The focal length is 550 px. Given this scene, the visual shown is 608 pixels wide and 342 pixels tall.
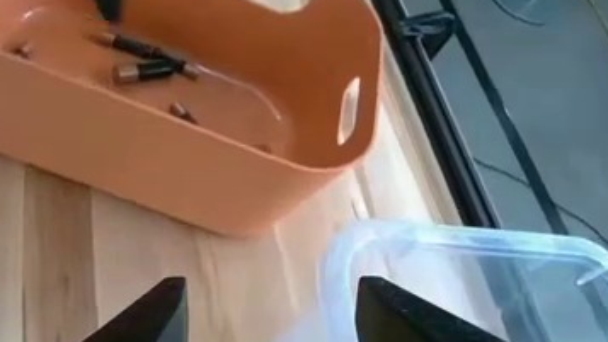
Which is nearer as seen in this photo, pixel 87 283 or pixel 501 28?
pixel 87 283

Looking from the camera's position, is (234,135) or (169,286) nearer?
(169,286)

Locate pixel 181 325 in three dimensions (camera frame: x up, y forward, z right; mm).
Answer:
(-25, 87, -20)

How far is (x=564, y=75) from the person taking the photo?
2.564 m

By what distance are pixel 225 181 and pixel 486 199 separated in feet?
0.923

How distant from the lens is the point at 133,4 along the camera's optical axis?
1.409 feet

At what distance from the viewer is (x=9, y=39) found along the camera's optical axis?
39.9cm

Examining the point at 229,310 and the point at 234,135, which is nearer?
the point at 229,310

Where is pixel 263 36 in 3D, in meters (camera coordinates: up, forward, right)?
(0.105, 0.440, -0.034)

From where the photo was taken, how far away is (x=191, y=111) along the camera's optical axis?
0.436 metres

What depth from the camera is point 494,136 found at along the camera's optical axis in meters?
2.113

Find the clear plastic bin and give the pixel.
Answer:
[566,307]

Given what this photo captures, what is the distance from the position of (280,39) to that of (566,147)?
2.091 meters

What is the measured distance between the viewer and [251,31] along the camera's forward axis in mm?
439

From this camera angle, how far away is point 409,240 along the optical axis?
0.263 m

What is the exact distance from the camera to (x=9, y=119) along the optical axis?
30.3 centimetres

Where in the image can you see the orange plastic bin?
(142, 94)

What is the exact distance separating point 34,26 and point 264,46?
0.599 feet

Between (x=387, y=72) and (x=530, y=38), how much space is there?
2.286 meters
